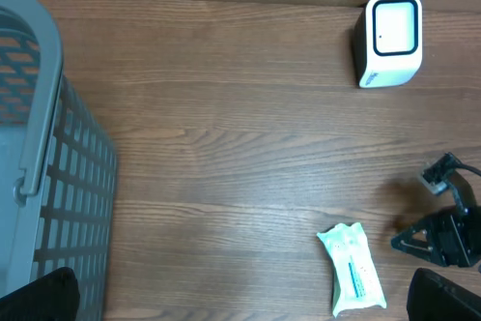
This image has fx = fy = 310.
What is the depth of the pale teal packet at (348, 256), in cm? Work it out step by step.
Real span ≈ 12.4 cm
Edges: (342, 223), (359, 307)
Span in the image = √((359 − 342)² + (307 − 223)²) = 86 px
Depth = focal length × real span / span in the image = 310 × 12.4 / 86 = 44.7 cm
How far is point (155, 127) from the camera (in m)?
0.524
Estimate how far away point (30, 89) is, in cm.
37.9
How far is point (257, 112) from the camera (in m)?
0.533
